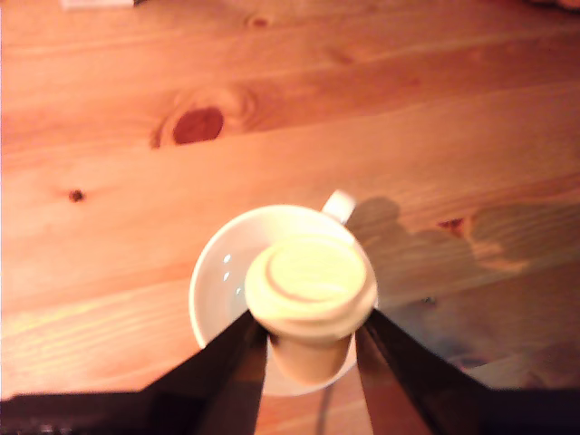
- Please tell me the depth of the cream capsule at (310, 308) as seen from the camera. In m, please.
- 0.097 meters
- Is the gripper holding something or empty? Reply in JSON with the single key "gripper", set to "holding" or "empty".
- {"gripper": "holding"}
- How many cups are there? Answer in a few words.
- Just one
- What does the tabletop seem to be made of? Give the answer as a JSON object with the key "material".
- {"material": "wood"}
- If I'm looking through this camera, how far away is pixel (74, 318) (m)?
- 0.242 meters
